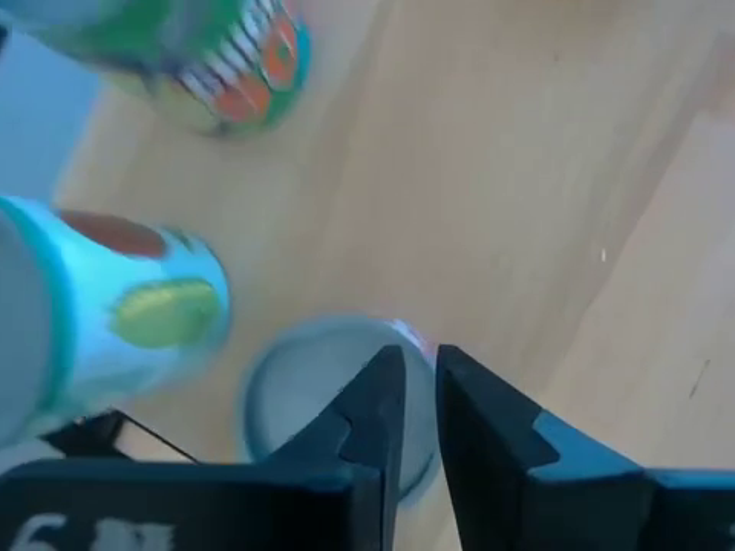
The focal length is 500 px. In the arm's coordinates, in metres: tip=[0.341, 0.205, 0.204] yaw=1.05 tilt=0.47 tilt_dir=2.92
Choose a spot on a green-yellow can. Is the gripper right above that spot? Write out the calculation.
Green-yellow can: pixel (209, 55)
Where the gripper would land: (430, 352)
Gap right in the image ~ -0.055 m
Gap up in the image ~ 0.082 m
Image right, in the arm's axes = (cos(yaw), sin(yaw)) = (cos(1.05), sin(1.05)) = (0.498, 0.867)
Image up, in the arm's axes = (-sin(yaw), cos(yaw)) = (-0.867, 0.498)
Move = gap right * image right + gap up * image up = -0.055 * (0.498, 0.867) + 0.082 * (-0.867, 0.498) = (-0.098, -0.007) m
New position = tip + move = (0.341, 0.205) + (-0.098, -0.007) = (0.243, 0.198) m
Distance to move = sqrt((-0.098)**2 + (-0.007)**2) = 0.098 m
Lined up (within 0.02 m)? 0.098 >= 0.02, so no
